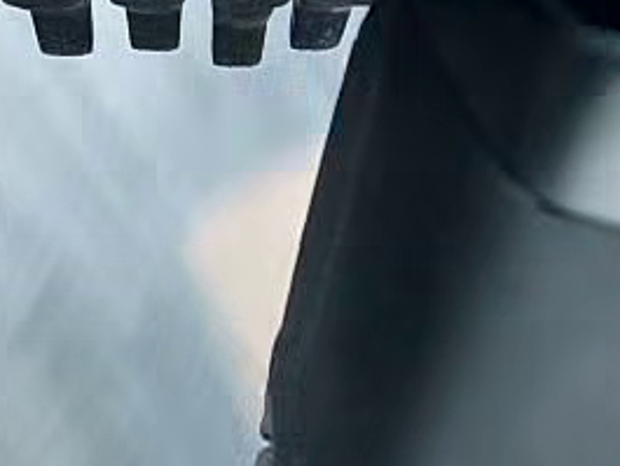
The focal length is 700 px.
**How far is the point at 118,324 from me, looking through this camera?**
64 centimetres from the camera.

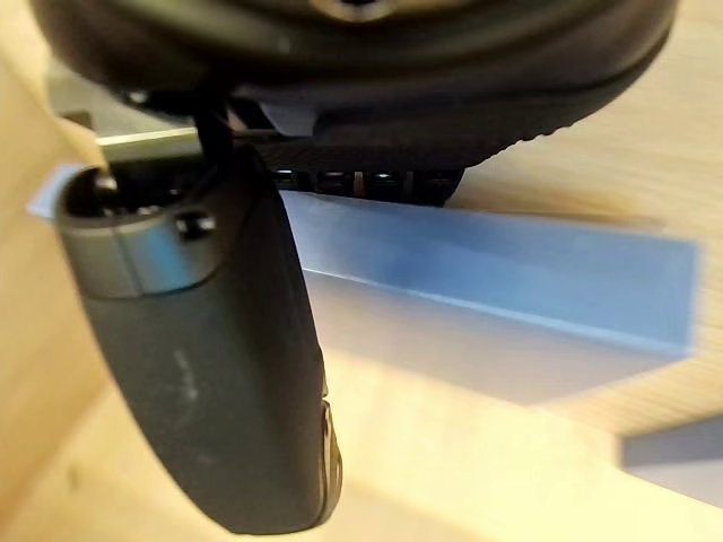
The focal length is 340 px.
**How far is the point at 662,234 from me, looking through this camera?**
13 centimetres from the camera.

